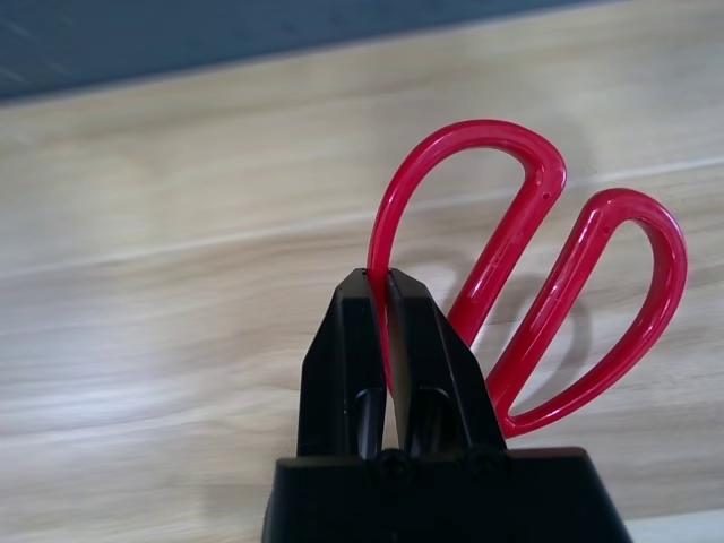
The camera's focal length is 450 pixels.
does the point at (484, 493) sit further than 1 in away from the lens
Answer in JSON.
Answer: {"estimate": true}
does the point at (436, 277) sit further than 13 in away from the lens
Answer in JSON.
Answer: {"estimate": false}
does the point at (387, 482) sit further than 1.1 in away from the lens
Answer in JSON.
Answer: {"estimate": true}
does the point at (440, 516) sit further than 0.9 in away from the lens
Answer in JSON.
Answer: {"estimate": true}
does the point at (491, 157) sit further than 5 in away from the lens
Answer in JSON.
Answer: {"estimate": true}
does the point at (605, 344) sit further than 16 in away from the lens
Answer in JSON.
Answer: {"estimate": false}
